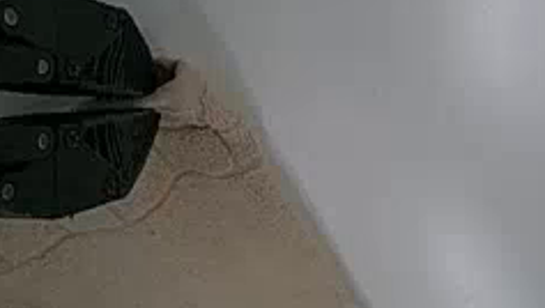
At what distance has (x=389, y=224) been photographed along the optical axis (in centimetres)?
32.3

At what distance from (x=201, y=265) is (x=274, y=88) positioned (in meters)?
0.115

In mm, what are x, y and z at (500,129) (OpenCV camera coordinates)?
(139, -14, 291)

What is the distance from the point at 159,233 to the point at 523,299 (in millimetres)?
383

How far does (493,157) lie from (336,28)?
159 millimetres

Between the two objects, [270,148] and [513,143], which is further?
[513,143]

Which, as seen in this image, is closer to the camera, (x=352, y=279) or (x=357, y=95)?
(x=357, y=95)

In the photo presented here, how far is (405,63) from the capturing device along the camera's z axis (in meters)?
0.236

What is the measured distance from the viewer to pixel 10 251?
23.9cm

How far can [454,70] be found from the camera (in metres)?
0.248

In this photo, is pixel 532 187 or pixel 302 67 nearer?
pixel 302 67

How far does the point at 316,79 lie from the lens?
229 mm

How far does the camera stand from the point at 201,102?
0.699 feet

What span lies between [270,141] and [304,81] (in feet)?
0.117

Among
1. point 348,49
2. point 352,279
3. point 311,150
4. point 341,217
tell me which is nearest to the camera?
point 348,49

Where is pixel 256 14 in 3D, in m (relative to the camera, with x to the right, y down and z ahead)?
(-0.006, -0.056, 0.198)

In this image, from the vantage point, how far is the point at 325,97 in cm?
23.8

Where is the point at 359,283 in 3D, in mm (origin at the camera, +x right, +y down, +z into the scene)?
(63, 92, 362)

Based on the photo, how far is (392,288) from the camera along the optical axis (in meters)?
0.381

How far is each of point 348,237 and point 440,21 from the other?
0.153 meters

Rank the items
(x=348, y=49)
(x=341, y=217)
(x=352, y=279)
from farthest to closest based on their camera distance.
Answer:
(x=352, y=279)
(x=341, y=217)
(x=348, y=49)

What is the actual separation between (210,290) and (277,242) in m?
0.048

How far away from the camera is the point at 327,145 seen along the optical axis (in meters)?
0.260
